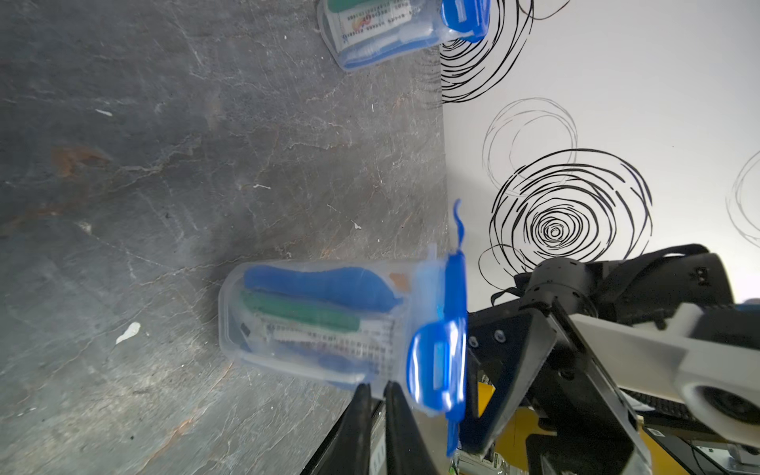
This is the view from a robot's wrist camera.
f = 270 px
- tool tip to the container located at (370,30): 275 mm
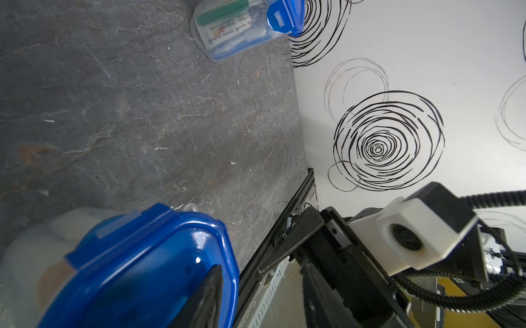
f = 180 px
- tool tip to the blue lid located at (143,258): 54 mm
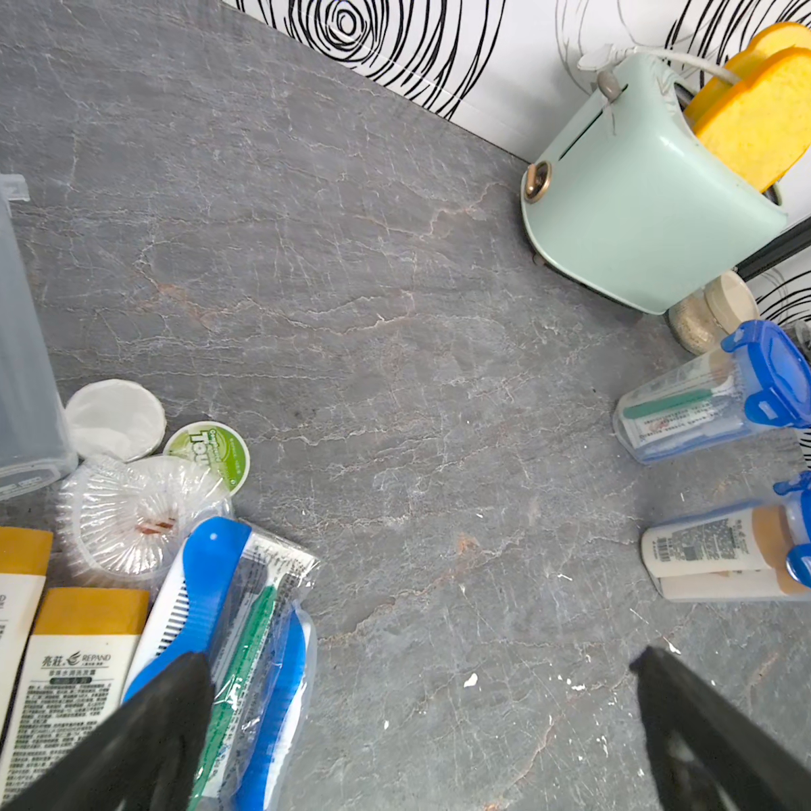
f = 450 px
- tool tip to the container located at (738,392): 380 mm
